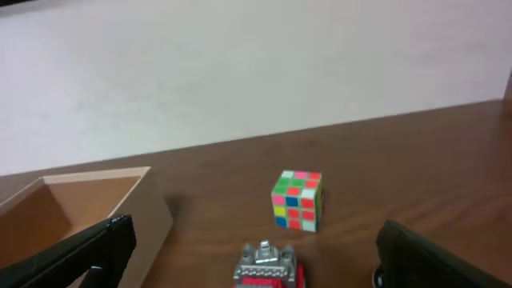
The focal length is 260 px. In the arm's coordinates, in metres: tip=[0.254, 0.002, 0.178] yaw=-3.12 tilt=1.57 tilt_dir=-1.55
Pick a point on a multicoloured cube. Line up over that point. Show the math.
Multicoloured cube: pixel (298, 197)
Where the gripper would land: below the picture
Offset right in the picture ~ 0.025 m
Offset up in the picture ~ 0.189 m
Picture right, in the arm's axes = (cos(yaw), sin(yaw)) = (cos(-3.12), sin(-3.12)) = (-1.000, -0.022)
Picture up, in the arm's axes = (-sin(yaw), cos(yaw)) = (0.022, -1.000)
Move = offset right * picture right + offset up * picture up = 0.025 * (-1.000, -0.022) + 0.189 * (0.022, -1.000) = (-0.021, -0.190) m
Target = tip + move = (0.254, 0.002) + (-0.021, -0.190) = (0.233, -0.188) m
Distance to move = sqrt((-0.021)**2 + (-0.190)**2) = 0.191 m
Already lined up (within 0.02 m)? 0.191 >= 0.02, so no
